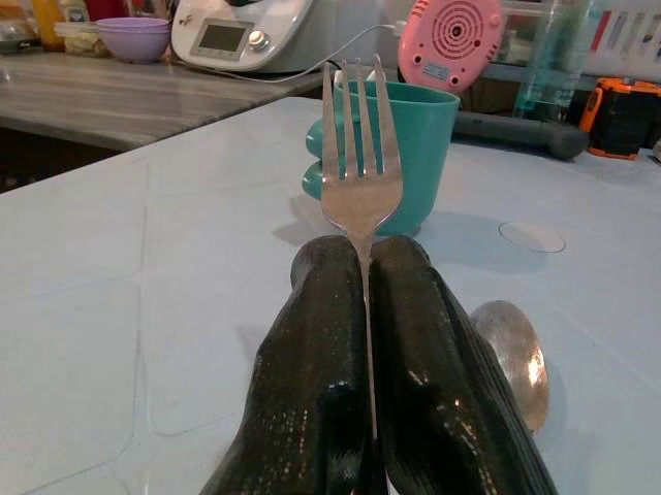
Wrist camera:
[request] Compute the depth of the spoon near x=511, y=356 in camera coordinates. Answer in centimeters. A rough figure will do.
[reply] Roughly 16 centimetres from the viewpoint.
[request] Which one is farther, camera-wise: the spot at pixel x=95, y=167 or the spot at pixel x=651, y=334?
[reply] Looks like the spot at pixel x=95, y=167.
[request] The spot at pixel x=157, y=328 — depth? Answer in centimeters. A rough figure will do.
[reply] About 19 centimetres from the camera.
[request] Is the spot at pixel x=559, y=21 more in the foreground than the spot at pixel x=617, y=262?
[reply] no
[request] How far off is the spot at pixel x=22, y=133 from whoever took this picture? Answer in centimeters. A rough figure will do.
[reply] It's about 49 centimetres away.
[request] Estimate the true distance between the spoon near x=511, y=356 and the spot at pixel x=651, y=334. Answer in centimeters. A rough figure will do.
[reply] My estimate is 11 centimetres.
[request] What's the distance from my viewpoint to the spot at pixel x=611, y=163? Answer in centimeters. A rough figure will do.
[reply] Depth: 48 centimetres.
